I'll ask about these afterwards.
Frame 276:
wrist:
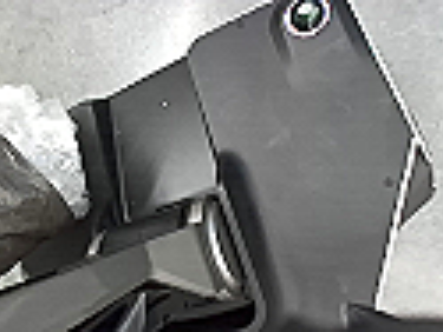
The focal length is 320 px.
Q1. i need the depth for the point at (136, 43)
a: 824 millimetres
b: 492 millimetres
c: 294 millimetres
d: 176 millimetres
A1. a: 824 millimetres

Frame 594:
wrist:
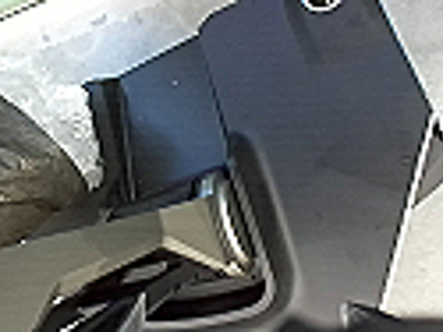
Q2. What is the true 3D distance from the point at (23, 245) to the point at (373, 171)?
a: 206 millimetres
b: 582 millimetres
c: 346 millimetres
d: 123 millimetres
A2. c: 346 millimetres

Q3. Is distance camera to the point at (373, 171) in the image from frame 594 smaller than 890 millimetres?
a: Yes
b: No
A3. a: Yes

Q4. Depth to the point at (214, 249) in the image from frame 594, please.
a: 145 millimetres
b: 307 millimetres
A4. b: 307 millimetres

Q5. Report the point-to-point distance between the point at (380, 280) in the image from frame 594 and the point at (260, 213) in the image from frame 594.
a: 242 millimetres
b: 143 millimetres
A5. b: 143 millimetres

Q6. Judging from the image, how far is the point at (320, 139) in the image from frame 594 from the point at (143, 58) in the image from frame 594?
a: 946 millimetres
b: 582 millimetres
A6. b: 582 millimetres

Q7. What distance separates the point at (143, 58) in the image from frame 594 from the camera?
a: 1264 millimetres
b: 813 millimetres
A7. b: 813 millimetres

